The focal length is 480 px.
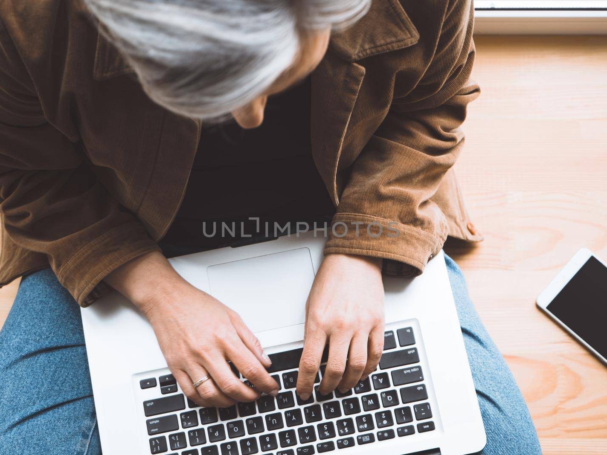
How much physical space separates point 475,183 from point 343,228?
0.42m

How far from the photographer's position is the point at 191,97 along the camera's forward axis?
31cm

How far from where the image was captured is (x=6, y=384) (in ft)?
2.15

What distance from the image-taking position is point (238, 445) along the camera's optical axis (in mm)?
595

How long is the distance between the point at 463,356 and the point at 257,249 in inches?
11.9

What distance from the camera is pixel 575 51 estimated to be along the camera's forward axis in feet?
3.32

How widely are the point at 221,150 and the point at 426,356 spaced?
0.38 meters

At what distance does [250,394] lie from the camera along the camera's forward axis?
1.91 feet

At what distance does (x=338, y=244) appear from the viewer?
63cm

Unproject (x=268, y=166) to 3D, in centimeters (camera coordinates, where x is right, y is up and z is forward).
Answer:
(-5, 9, 68)

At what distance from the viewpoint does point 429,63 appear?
21.0 inches

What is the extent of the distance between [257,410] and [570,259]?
0.64 meters

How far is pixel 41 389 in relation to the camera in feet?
2.13

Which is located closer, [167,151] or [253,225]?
[167,151]

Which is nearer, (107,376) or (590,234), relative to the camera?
(107,376)

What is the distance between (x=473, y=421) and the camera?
1.96ft

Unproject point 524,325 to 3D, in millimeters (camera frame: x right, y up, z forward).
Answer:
(401, -178, 865)

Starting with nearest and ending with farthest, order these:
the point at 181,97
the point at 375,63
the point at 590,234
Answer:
the point at 181,97 → the point at 375,63 → the point at 590,234

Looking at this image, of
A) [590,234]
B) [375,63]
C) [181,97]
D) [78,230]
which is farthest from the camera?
[590,234]

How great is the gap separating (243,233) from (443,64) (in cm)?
36

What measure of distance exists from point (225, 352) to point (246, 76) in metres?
0.40

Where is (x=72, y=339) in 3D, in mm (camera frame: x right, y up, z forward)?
(-332, -161, 680)

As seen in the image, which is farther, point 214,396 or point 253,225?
point 253,225
